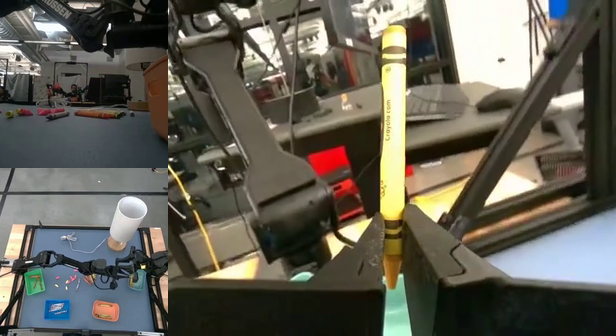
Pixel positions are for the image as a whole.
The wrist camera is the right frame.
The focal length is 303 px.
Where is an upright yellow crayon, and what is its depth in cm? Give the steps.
Pixel: (394, 150)
Endpoints: (392, 288), (394, 25)
Size in pixels = sqrt((394 - 392)**2 + (288 - 25)**2) = 263 px
Physical size ~ 8.1 cm
Depth = focal length * physical size / size in pixels = 303 * 8.1 / 263 = 9.3 cm
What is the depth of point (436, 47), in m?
3.02
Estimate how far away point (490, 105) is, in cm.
64.9
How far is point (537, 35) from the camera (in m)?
2.63
